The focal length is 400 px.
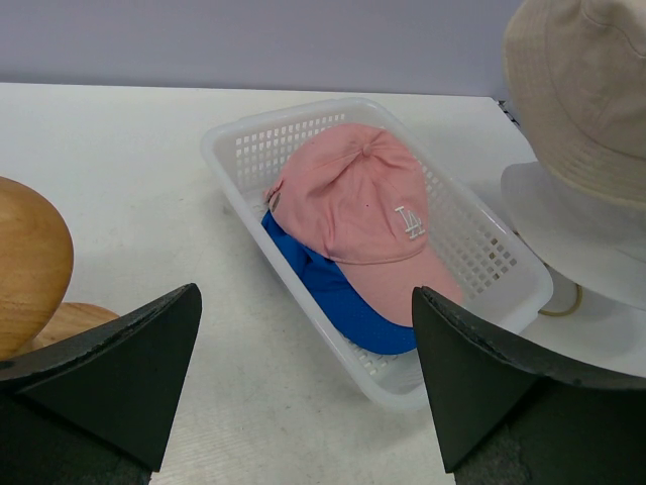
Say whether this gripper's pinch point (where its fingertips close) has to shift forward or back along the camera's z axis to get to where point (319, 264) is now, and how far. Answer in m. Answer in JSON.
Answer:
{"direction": "forward", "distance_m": 0.269}

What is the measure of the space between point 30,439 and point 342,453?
353mm

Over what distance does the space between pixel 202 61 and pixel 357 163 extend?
0.322m

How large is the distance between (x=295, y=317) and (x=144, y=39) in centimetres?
44.3

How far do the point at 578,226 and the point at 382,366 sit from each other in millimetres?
257

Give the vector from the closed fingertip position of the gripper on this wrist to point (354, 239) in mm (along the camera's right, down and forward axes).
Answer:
(40, -25, 268)

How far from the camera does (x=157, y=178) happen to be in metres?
0.503

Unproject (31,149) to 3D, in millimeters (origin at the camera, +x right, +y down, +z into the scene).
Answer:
(-355, -120, 482)

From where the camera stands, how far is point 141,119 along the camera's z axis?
0.557 meters

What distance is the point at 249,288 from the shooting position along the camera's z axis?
44.5 cm

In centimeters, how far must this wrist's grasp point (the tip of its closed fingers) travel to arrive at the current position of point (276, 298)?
30.3

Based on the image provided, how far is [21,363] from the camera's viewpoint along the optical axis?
0.076 meters

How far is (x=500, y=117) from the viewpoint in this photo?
81.4 cm

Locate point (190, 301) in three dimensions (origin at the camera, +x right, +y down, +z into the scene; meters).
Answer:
(-0.045, 0.019, 0.137)

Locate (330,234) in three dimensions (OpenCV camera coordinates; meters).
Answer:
(0.010, -0.013, 0.421)

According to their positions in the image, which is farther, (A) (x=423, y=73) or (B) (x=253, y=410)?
(A) (x=423, y=73)

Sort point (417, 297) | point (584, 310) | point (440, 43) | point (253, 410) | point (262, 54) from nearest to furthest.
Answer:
point (417, 297)
point (253, 410)
point (584, 310)
point (262, 54)
point (440, 43)

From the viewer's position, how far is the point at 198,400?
365 millimetres

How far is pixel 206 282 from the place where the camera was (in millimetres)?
437

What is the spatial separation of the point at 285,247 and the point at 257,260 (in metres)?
0.059

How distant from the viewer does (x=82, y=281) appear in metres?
0.403

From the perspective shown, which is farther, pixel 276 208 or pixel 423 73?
pixel 423 73

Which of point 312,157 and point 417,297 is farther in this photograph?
point 312,157

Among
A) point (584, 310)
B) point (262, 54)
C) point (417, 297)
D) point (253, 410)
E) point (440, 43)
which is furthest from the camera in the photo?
point (440, 43)

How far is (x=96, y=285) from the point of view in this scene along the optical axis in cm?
40.5

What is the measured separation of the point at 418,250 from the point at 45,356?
1.280 ft

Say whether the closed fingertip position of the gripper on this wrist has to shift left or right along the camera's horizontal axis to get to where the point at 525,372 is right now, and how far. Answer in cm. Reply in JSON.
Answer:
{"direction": "right", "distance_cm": 4.2}
